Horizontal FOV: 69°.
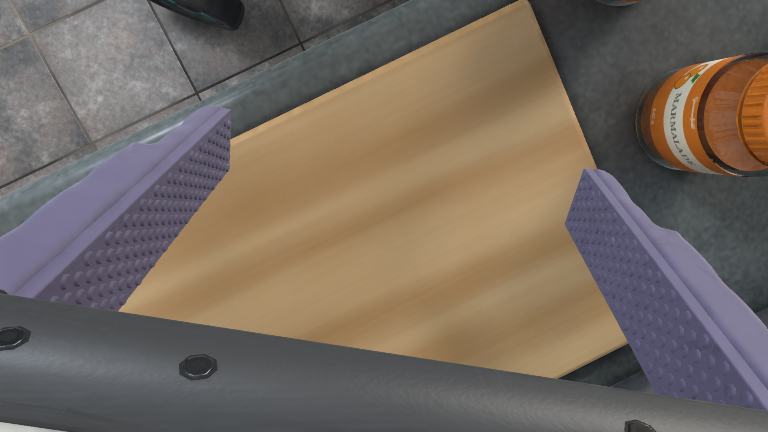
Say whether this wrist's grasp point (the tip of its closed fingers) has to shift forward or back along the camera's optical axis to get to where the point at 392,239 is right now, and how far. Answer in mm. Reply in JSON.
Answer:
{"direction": "forward", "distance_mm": 148}

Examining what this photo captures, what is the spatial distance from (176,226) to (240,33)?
1153 mm

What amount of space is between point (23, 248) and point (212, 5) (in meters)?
1.03

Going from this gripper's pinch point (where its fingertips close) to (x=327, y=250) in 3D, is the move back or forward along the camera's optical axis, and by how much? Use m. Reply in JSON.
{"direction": "forward", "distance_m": 0.145}

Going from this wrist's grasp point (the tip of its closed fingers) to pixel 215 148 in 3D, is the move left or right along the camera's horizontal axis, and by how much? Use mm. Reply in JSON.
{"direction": "left", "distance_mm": 63}

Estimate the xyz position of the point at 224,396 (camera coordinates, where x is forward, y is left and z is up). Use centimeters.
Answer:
(6.8, 1.9, -2.2)

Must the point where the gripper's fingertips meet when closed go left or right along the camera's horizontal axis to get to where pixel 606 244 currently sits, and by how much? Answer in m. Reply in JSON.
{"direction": "right", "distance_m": 0.062}

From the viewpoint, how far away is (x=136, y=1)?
3.886 ft

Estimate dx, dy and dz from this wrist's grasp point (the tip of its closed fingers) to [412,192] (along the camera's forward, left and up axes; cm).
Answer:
(14.5, -1.1, -0.3)

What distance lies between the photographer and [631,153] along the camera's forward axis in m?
0.38

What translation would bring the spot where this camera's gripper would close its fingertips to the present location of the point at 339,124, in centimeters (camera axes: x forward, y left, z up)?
(13.5, 3.5, 3.9)

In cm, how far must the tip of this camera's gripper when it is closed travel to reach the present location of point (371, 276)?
16.1

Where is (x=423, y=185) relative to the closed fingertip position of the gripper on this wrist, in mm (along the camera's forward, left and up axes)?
(145, -18, 2)

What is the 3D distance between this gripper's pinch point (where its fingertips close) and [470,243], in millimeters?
165

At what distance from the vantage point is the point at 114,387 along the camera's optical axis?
0.07m

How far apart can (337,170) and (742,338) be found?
0.845 ft

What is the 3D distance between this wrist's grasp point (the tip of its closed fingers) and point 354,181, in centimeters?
14.3

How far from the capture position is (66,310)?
7.7 cm

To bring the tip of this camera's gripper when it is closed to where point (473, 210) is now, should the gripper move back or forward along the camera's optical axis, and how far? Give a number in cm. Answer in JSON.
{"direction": "forward", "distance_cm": 15.1}

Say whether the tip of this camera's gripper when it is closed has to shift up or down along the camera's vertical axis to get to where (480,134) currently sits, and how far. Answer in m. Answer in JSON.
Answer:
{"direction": "up", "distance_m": 0.034}
